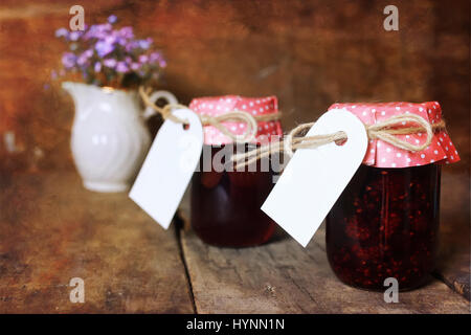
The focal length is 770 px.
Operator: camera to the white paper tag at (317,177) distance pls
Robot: 47.7 cm
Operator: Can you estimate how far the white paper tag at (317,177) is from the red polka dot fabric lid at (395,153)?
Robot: 4.9 cm
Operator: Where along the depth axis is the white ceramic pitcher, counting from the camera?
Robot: 80.2 cm
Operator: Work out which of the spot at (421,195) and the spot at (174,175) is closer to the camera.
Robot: The spot at (421,195)
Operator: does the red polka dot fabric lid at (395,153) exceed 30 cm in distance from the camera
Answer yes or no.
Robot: Yes
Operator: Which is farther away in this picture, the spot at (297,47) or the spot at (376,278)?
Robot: The spot at (297,47)
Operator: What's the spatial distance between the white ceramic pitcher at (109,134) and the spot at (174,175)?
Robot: 25.0 cm
